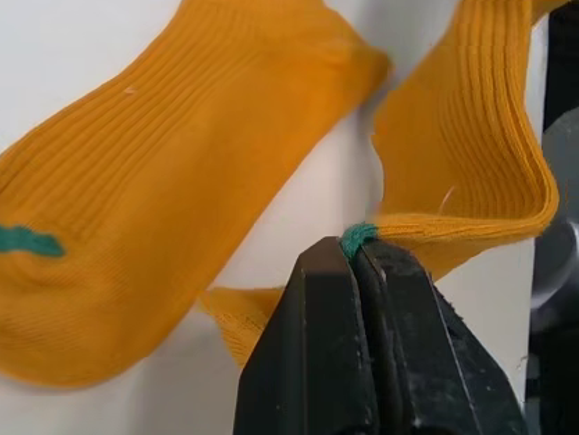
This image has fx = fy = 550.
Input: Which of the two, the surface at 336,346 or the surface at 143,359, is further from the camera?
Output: the surface at 143,359
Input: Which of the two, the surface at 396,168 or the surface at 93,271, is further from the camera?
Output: the surface at 396,168
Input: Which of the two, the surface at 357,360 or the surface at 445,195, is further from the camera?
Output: the surface at 445,195
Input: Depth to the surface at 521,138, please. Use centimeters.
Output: approximately 12.9 cm
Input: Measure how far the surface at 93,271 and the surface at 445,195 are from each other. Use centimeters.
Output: approximately 10.0 cm
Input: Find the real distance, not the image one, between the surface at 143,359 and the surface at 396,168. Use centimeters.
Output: approximately 10.0 cm
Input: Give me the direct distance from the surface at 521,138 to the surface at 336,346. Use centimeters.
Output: approximately 8.8 cm
